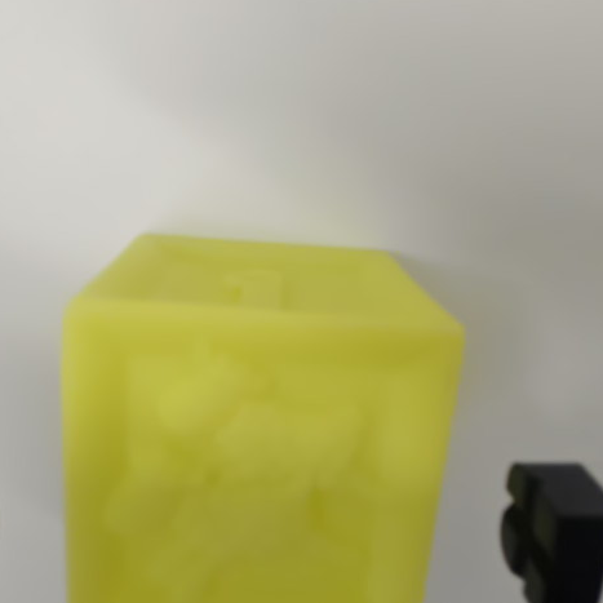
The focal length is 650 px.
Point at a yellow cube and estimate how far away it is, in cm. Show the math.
Location: (260, 391)
Edge pixels: (65, 423), (449, 423)
Span in the image = 449 - 65 = 384 px
Actual span ≈ 5.6 cm
Depth = focal length * actual span / span in the image = 650 * 5.6 / 384 = 9.5 cm
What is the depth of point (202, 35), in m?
0.13
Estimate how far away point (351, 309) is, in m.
0.10
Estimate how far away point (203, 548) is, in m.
0.10
